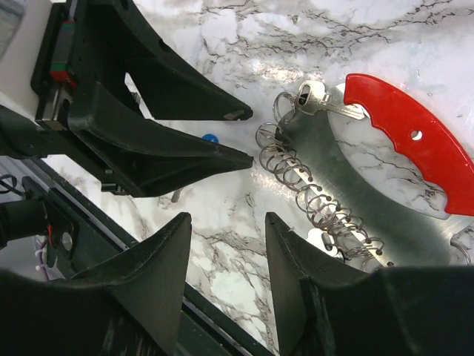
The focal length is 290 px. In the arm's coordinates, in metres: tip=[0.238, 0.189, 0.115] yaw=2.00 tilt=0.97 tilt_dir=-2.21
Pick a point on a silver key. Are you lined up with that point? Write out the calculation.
Silver key: pixel (318, 100)
Spot straight below the gripper: (305, 196)
Error right in the image ≈ 0.011 m
Error up in the image ≈ 0.075 m
Image right, in the arm's axes = (cos(yaw), sin(yaw)) = (cos(2.00), sin(2.00)) = (-0.416, 0.909)
Image up, in the arm's axes = (-sin(yaw), cos(yaw)) = (-0.909, -0.416)
Move = error right × image right + error up × image up = 0.011 × (-0.416, 0.909) + 0.075 × (-0.909, -0.416) = (-0.073, -0.021) m
Goal = tip + move = (0.238, 0.189) + (-0.073, -0.021) = (0.165, 0.168) m
Length of the move = √((-0.073)² + (-0.021)²) = 0.076 m
Lined up (within 0.02 m)? 0.076 ≥ 0.02, so no
